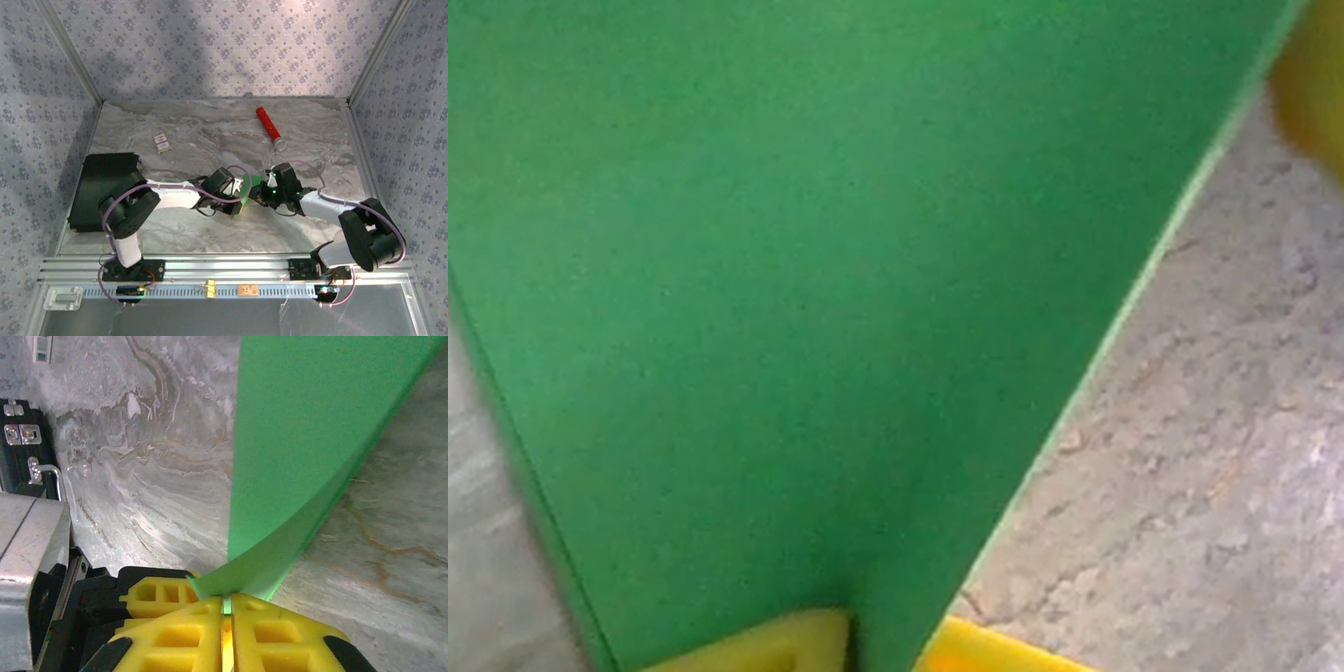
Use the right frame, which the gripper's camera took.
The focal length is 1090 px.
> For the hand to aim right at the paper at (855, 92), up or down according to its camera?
Up
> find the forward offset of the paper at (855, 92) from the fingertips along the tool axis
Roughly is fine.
2 cm
